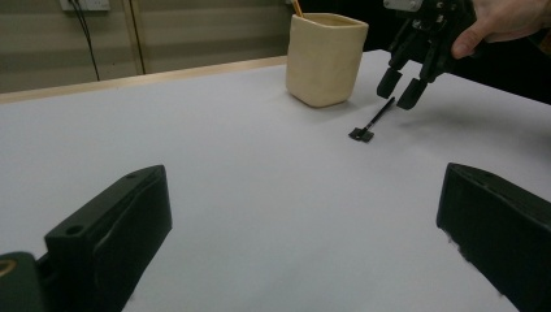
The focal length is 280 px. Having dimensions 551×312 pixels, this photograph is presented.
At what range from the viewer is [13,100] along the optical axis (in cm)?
38.7

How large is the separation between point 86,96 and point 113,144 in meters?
0.133

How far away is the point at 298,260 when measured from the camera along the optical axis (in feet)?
0.648

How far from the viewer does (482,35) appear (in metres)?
0.317

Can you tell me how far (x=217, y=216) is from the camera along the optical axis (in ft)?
0.736

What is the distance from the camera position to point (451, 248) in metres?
0.217

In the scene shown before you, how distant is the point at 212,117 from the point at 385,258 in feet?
0.822

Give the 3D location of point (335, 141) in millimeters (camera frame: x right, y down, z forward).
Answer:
(72, -17, 333)

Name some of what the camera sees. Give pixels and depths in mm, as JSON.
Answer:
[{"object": "cup", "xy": [325, 61], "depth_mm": 356}, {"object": "brush", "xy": [372, 122], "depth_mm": 373}]

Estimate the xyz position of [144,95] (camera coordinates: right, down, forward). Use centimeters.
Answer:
(-17.9, -8.3, 38.7)

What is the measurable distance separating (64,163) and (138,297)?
0.549 feet

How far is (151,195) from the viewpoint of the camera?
7.7 cm

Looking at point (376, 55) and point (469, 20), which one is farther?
point (376, 55)

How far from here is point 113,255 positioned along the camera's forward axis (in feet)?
0.200

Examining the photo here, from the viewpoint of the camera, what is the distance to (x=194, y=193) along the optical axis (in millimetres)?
244

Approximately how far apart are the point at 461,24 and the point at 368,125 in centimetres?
15.1

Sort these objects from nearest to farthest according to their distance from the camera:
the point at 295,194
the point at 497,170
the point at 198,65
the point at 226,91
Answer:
the point at 295,194 → the point at 497,170 → the point at 226,91 → the point at 198,65

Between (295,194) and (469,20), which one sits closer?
(295,194)
